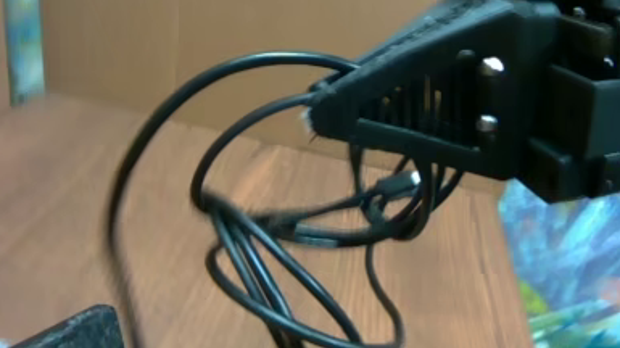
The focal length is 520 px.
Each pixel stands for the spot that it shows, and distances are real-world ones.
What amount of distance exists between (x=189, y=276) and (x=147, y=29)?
0.416m

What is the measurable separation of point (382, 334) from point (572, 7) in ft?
1.678

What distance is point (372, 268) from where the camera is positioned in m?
0.690

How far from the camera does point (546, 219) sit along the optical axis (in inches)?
37.95

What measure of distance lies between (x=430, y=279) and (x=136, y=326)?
0.371m

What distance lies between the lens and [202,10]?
2.695ft

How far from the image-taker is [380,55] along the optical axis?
0.598 ft

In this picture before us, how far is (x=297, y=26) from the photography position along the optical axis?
0.808 m

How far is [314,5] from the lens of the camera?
0.786 metres

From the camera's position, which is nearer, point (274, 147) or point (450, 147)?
point (450, 147)

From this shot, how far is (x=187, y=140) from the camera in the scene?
89.7cm

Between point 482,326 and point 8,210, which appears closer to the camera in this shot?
point 482,326

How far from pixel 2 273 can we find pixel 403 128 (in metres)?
0.581

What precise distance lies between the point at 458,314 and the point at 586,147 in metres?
0.551

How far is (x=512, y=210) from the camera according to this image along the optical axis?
965mm

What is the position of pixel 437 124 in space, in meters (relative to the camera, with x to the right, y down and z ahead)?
(0.047, -0.018, 0.186)

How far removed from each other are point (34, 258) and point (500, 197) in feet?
2.344

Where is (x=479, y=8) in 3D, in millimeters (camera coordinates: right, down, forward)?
(58, -57, 171)

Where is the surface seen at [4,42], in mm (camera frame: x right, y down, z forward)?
(-447, -195, 834)

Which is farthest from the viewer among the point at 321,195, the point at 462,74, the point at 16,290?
the point at 321,195

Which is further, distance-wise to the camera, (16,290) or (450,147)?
(16,290)

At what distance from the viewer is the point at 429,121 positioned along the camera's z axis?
7.33 inches

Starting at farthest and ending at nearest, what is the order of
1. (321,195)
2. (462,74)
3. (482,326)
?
(321,195) > (482,326) > (462,74)
